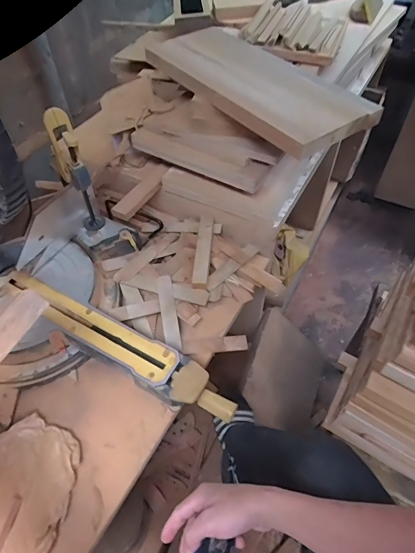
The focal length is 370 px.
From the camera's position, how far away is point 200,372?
66.1cm

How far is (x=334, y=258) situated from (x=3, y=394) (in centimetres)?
165.3

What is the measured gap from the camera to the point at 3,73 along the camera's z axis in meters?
1.41

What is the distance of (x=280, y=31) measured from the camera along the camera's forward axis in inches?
43.31

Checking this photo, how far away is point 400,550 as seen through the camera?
369 millimetres

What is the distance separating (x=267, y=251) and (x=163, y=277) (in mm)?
277

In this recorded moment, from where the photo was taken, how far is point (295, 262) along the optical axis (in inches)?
56.96

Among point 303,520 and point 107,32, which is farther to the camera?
point 107,32

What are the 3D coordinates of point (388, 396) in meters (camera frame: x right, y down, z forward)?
(0.342, 0.227, 0.696)

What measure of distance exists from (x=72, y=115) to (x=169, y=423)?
153.3 cm

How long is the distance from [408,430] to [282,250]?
840 millimetres

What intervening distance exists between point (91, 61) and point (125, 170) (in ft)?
3.48

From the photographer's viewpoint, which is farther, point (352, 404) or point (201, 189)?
point (201, 189)

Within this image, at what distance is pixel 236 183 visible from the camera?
0.86 metres

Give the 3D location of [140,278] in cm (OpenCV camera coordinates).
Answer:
(-15.8, 0.4, 86.7)

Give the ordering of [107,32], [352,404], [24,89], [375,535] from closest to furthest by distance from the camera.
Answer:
[375,535]
[352,404]
[24,89]
[107,32]

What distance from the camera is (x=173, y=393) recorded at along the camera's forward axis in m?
0.64

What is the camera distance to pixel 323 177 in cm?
154.6

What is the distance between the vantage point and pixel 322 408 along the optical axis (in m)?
1.50

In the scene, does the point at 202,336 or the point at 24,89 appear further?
the point at 24,89

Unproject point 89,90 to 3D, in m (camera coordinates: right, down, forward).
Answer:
(-0.569, -0.897, 1.776)

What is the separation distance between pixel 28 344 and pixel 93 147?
0.64 meters

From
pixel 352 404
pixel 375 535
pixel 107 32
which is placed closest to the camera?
pixel 375 535
